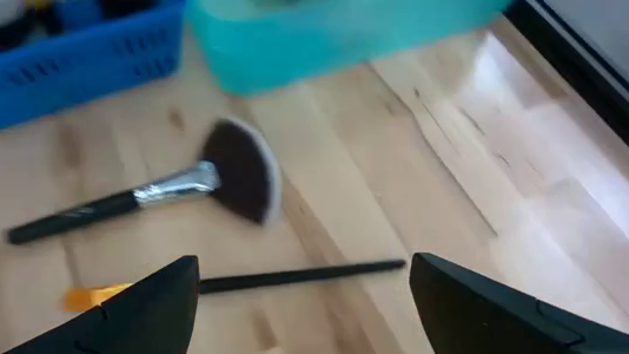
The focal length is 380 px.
Operator: Which way should the camera pan to bring the fan brush @ (158, 192) to the middle of the frame: right or left?
Robot: left
Operator: Which direction, right or left, is a sideways-moving arm going if it passes over the fan brush @ (158, 192) before the thin brush @ (304, 275)?
Robot: right
